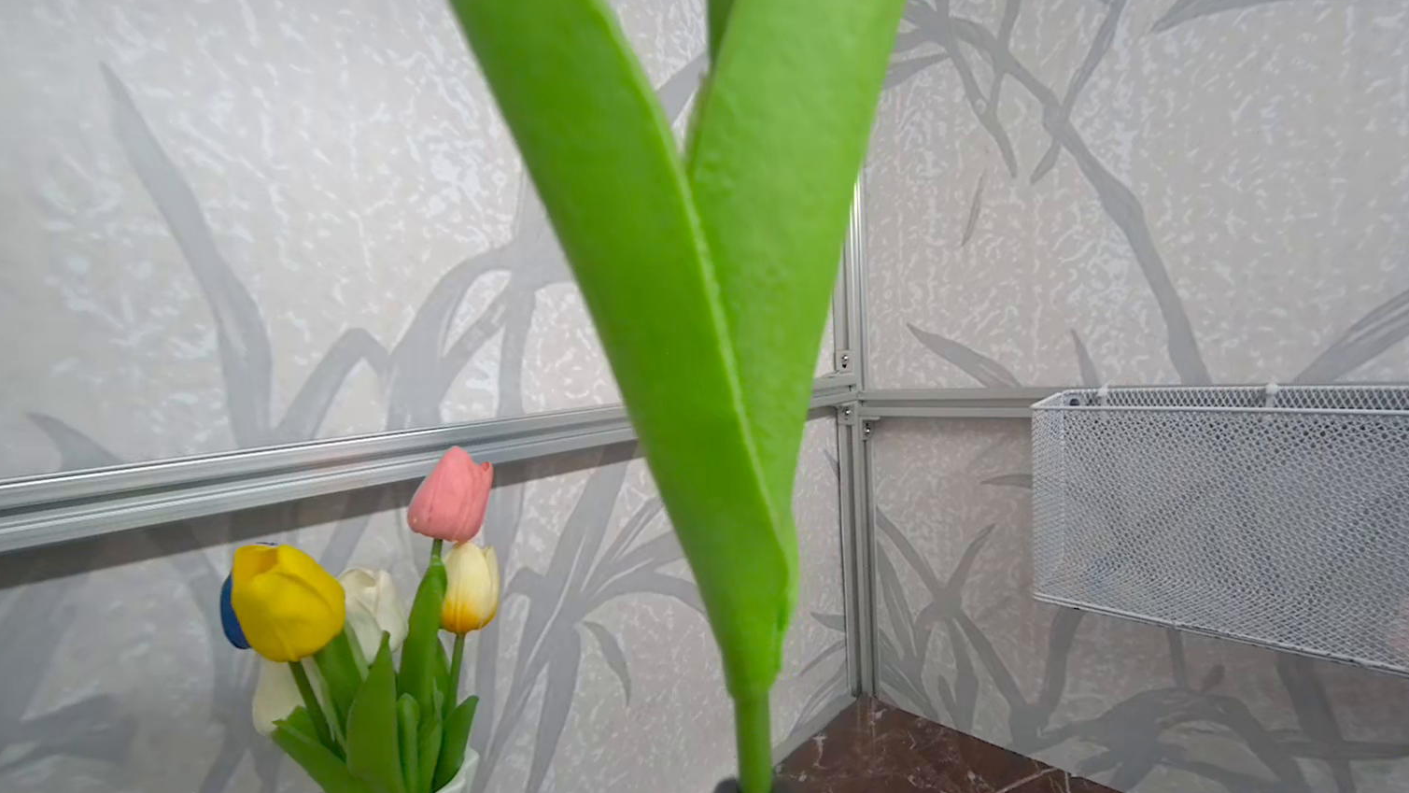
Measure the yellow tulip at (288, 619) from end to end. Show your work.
Actual size ≈ 4.2 cm
Edges: (288, 545), (288, 661)
Apparent size = 661 − 545 = 116 px
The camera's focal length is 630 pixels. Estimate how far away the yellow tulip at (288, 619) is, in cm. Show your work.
Depth = focal length × actual size ÷ apparent size = 630 × 4.2 ÷ 116 = 22.8 cm
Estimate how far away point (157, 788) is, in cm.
36.0
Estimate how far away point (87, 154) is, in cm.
32.6
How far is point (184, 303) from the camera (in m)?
0.358
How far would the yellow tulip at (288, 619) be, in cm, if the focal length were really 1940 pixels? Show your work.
Depth = focal length × actual size ÷ apparent size = 1940 × 4.2 ÷ 116 = 70.2 cm
